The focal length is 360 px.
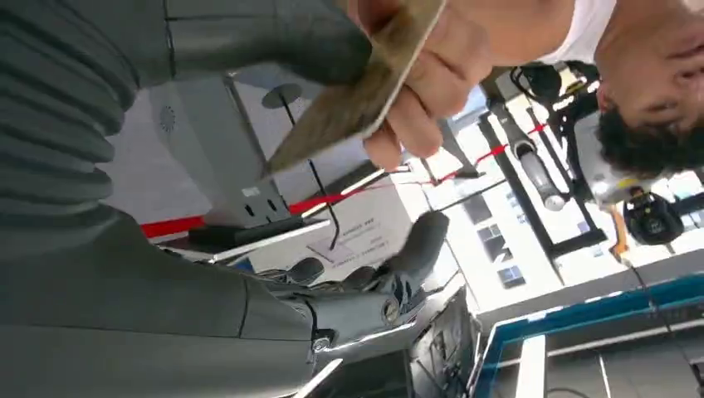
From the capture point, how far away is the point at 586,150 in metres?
1.540

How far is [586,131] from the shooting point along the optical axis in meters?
1.530

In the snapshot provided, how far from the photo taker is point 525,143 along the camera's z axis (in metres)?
1.700
